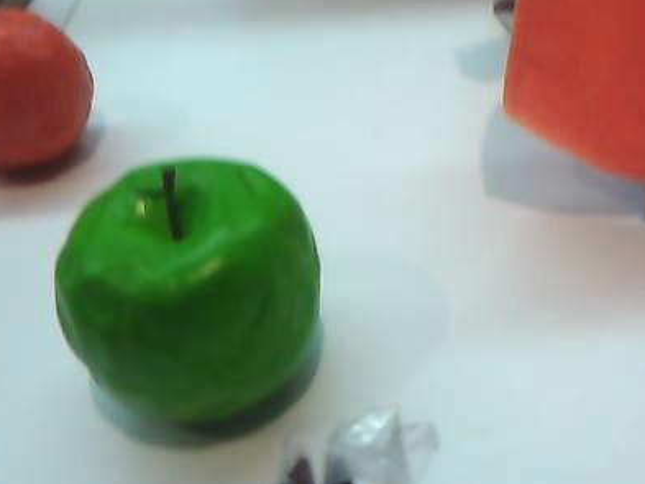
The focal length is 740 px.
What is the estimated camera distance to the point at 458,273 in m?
0.293

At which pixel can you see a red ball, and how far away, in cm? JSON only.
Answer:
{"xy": [7, 87], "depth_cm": 33.8}

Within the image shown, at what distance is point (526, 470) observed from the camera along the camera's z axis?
0.228 meters

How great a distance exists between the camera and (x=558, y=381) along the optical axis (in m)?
0.249

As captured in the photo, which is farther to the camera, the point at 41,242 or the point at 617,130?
the point at 41,242

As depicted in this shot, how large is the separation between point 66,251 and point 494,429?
143 mm

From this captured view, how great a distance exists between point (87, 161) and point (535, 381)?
0.246 meters

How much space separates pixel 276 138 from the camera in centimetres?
38.0

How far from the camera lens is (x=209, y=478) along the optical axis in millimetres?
242

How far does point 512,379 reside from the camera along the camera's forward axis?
0.252 meters

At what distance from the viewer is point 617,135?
0.274m

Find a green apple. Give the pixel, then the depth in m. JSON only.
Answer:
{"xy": [187, 287], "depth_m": 0.212}

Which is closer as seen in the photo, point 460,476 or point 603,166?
point 460,476

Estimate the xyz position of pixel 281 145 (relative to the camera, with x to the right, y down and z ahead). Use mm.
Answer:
(-21, -49, 375)

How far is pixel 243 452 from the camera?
24.6 cm

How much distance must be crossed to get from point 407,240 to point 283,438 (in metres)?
0.102

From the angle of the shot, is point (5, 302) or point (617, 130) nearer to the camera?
point (617, 130)

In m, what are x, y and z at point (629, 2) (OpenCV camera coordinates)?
(0.109, -0.086, 0.254)

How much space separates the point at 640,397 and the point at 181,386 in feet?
0.478
